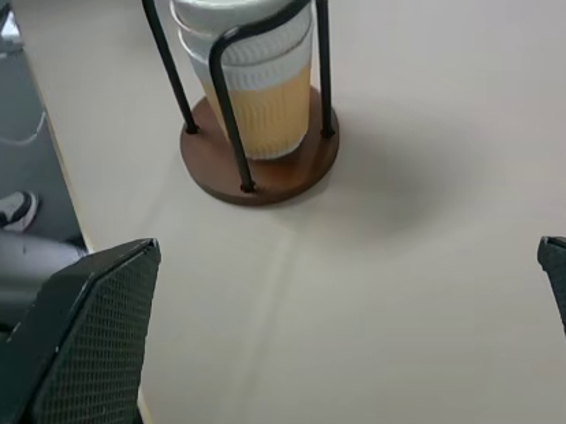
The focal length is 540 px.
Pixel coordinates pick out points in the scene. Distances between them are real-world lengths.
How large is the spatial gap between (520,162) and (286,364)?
7.46 inches

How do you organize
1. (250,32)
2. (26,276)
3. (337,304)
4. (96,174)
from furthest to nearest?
1. (26,276)
2. (96,174)
3. (337,304)
4. (250,32)

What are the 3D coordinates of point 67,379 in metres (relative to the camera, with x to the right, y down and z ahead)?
(-0.026, 0.020, 0.065)

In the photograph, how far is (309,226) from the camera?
32.0 centimetres

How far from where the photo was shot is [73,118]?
386mm

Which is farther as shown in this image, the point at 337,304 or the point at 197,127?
the point at 197,127

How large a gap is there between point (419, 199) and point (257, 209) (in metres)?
0.098

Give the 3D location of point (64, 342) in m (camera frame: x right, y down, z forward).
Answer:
(-0.026, 0.016, 0.065)

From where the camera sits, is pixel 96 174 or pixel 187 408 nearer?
pixel 187 408

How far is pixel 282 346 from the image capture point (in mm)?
284

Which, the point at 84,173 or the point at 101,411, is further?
the point at 84,173

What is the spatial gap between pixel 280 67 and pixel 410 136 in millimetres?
119

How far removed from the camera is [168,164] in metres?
0.354

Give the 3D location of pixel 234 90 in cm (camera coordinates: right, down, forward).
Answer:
(-2.4, -6.2, 27.3)

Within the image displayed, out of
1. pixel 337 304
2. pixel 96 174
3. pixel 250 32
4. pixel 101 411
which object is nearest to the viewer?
pixel 101 411

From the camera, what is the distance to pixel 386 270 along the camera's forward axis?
30.1cm

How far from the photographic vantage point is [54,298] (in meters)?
0.074

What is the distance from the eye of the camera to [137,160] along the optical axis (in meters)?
0.358

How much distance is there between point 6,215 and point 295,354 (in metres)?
1.150

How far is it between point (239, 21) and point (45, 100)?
228 millimetres

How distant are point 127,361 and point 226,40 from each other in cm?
18.0

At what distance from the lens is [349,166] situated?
34.0 centimetres

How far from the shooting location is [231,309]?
0.297m
